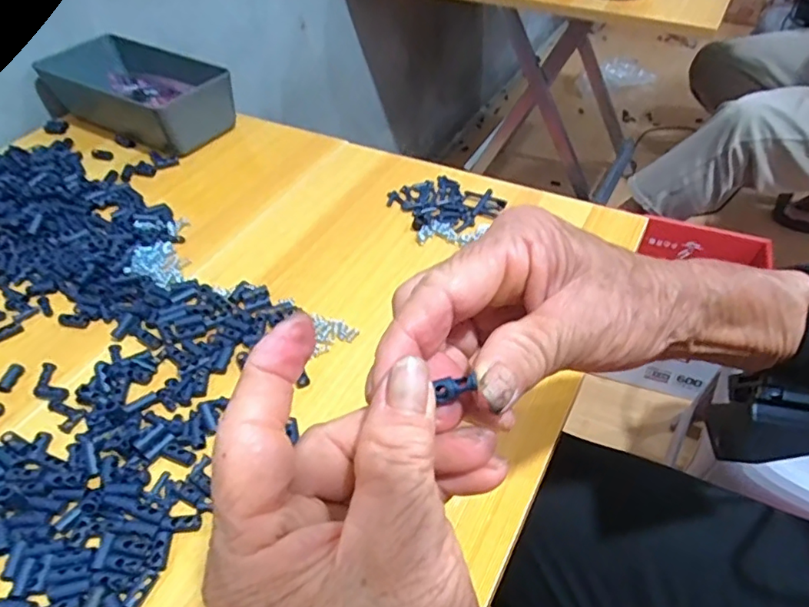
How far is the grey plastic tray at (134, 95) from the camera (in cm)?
54.8
